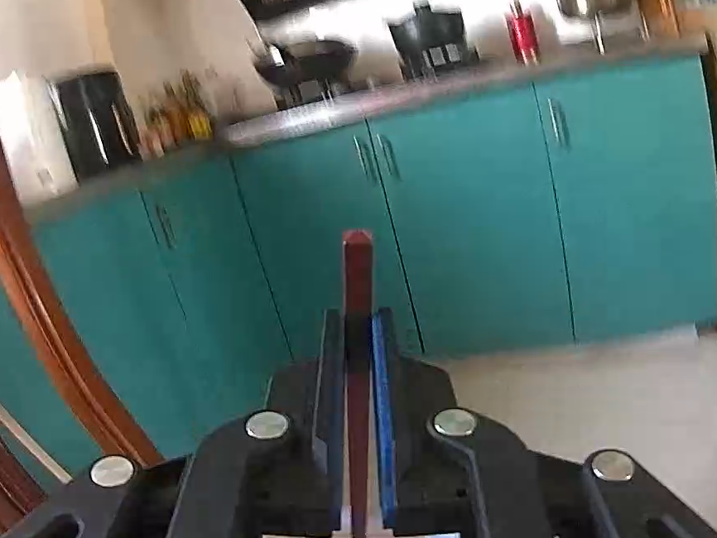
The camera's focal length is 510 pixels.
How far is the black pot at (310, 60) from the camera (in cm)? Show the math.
Real size: about 30.1 cm
Edge pixels: (255, 69), (354, 58)
Size in pixels = sqrt((354 - 255)^2 + (69 - 58)^2) = 100 px
Depth = focal length * real size / size in pixels = 510 * 30.1 / 100 = 153.5 cm
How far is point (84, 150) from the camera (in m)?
1.191
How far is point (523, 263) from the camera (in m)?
1.237
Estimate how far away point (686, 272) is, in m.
1.106
